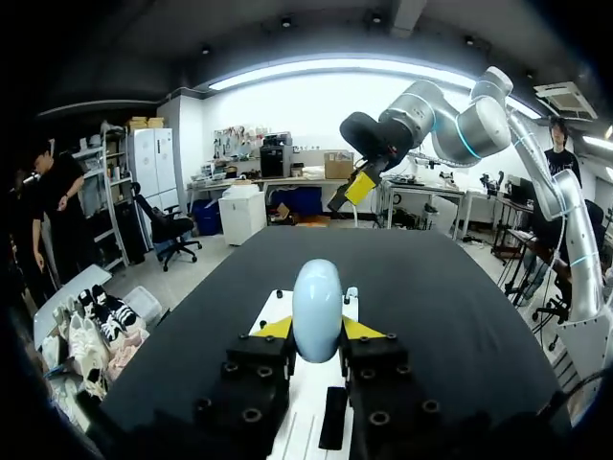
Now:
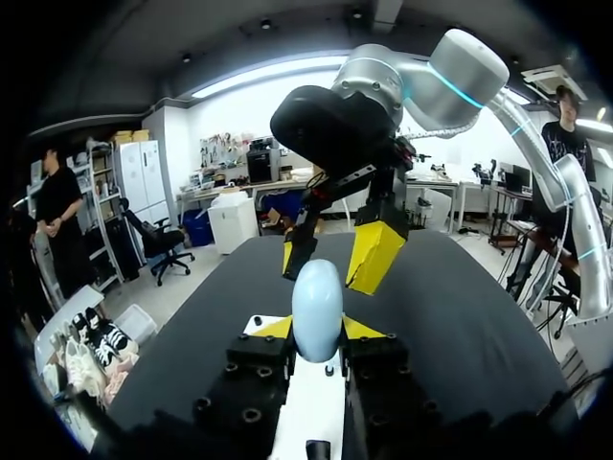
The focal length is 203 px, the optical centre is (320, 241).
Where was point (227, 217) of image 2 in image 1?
[237, 208]
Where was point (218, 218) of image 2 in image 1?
[229, 208]
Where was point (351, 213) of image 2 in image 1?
[359, 214]
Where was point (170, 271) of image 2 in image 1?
[177, 258]
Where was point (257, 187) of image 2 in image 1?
[268, 181]
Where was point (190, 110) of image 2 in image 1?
[205, 101]
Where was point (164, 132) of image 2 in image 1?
[178, 121]
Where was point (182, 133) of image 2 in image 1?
[196, 123]
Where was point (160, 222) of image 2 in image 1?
[170, 209]
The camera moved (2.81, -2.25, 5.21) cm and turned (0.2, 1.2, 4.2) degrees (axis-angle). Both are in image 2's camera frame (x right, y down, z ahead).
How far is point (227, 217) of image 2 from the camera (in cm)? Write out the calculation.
Same point in image 1: (237, 208)
Lens distortion: too large to triangulate
Depth by eye ≈ 205.7 cm
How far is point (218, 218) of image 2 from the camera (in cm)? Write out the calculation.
Same point in image 1: (229, 208)
Lens distortion: too large to triangulate
Depth by eye ≈ 207.4 cm
